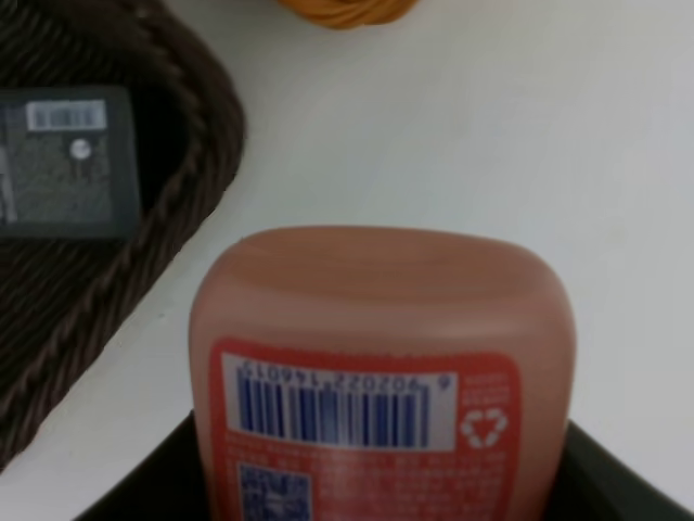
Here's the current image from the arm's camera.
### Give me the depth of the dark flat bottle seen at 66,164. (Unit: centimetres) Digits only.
25.6

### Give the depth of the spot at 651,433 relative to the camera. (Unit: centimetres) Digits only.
29.9

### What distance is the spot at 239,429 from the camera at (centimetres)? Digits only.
8.7

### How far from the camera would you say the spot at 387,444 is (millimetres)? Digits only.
85

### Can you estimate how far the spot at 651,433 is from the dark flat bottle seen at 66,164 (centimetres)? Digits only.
27.4

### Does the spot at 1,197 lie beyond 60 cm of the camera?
no

